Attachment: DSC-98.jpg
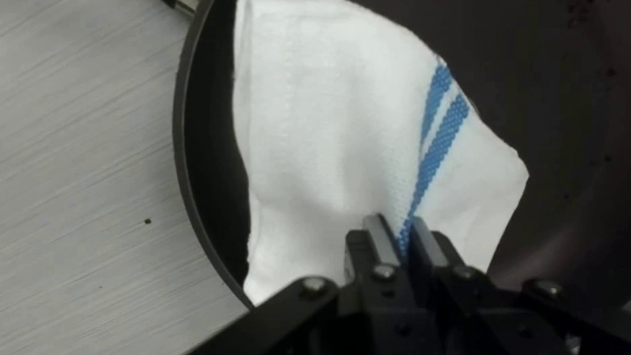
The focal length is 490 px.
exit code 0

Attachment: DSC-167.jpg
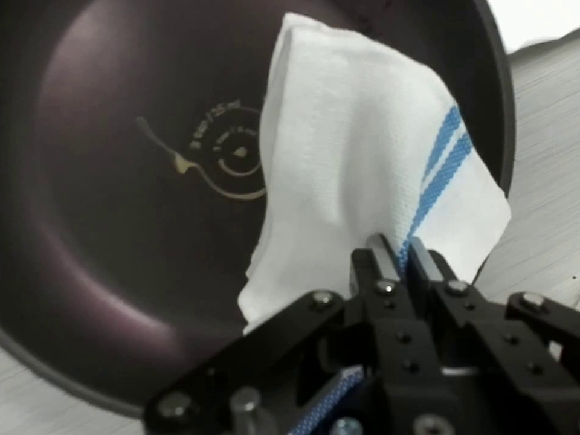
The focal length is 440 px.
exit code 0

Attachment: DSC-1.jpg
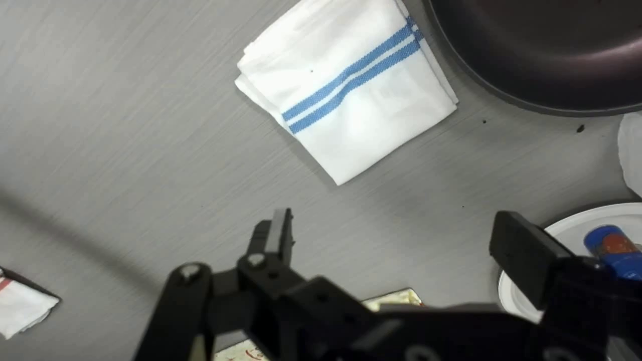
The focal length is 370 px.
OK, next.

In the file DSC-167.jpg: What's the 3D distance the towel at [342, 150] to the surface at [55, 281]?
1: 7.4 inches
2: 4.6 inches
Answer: 1
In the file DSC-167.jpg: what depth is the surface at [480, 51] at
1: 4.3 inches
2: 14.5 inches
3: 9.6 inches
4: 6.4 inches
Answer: 3
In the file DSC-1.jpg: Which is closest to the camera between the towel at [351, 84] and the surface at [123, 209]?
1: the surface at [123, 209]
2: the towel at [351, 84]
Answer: 2
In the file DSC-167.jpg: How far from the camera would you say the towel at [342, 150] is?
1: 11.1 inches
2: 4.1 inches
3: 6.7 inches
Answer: 3
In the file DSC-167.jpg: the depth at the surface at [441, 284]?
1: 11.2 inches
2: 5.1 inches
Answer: 2
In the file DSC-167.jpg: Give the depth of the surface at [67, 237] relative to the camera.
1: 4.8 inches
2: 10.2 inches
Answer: 2
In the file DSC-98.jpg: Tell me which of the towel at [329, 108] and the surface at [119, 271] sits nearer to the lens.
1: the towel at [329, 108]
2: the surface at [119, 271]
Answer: 1
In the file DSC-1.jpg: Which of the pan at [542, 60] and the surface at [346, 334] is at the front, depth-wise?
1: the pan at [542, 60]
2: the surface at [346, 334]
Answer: 2
